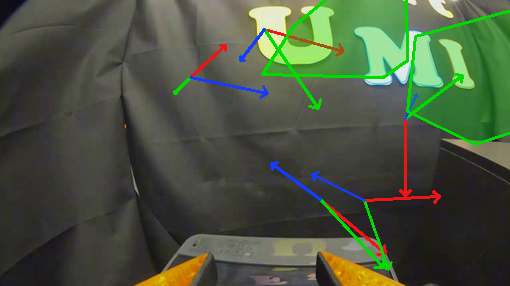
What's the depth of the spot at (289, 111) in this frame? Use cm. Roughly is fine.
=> 75
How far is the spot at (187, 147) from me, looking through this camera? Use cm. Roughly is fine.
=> 73
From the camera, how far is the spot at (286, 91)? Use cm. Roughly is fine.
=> 74
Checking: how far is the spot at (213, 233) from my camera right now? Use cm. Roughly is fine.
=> 79
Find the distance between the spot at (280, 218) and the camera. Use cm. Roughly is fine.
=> 80
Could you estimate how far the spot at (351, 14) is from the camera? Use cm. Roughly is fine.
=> 68
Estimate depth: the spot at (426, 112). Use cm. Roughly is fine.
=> 66
